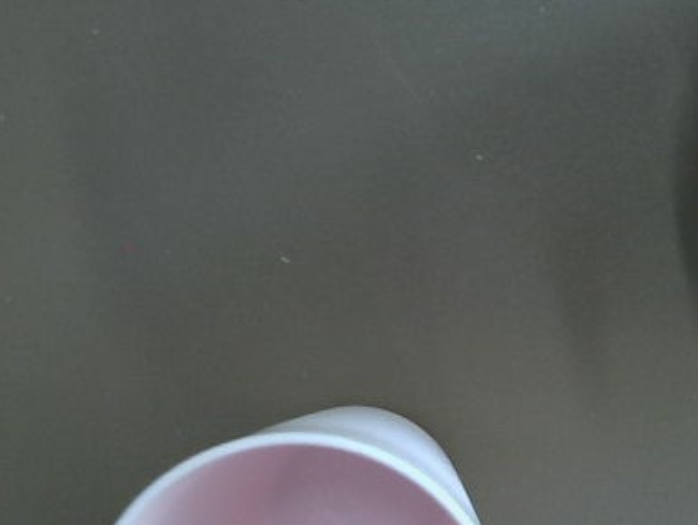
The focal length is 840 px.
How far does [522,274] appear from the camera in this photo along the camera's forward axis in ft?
0.730

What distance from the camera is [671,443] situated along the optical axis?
217 millimetres

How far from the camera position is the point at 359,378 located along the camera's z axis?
229mm

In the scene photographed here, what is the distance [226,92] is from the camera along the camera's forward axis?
233mm

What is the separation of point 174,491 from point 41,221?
0.374ft

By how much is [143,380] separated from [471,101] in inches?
4.62

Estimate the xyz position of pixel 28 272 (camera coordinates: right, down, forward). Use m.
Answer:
(-0.088, 0.003, 0.242)

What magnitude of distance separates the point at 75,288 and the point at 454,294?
0.341 ft

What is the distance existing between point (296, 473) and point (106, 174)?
96 mm

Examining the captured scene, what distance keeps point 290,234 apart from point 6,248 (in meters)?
0.079

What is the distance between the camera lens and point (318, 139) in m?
0.230

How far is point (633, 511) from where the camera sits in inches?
8.62

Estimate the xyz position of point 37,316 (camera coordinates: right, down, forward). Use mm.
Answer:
(-85, 15, 242)

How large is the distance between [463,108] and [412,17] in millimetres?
28

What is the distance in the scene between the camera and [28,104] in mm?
241

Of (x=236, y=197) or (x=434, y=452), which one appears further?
(x=236, y=197)

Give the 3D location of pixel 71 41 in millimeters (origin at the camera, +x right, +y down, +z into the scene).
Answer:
(-75, -61, 239)

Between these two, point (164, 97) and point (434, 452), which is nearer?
point (434, 452)

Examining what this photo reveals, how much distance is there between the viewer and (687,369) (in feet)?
0.710

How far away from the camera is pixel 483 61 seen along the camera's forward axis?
0.223 metres
